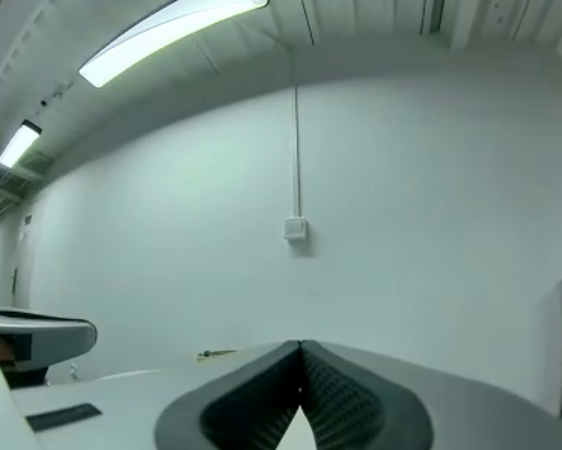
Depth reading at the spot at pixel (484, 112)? 76.7 centimeters
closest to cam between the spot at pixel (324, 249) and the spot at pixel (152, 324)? The spot at pixel (324, 249)
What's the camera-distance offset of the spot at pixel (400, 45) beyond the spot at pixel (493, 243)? 38.2 centimeters
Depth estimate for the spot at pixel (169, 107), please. 150.5 centimeters
